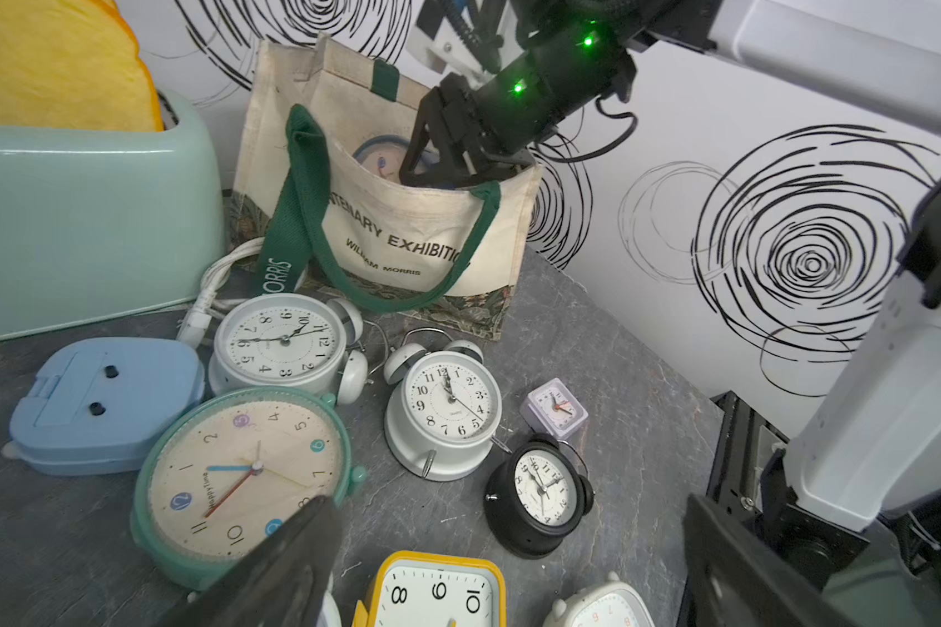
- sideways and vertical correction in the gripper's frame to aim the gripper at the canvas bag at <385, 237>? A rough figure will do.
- left: 123 millimeters; down: 28 millimeters
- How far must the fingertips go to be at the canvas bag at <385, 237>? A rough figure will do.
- 315 millimeters
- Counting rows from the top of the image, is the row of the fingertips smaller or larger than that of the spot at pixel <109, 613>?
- smaller
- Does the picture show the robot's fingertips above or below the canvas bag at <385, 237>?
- below
